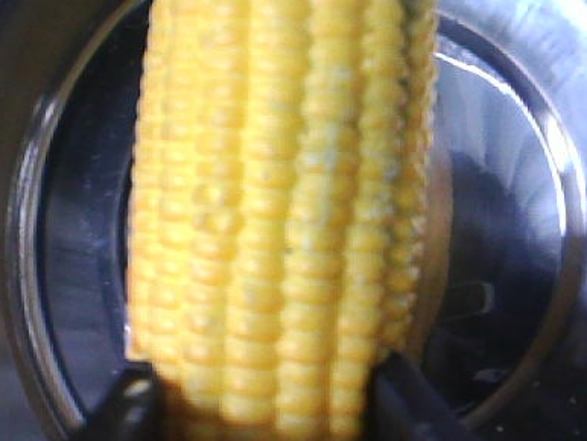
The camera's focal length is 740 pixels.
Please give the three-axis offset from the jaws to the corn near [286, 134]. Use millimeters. 4 millimetres to the right, 46 millimetres up, 3 millimetres back
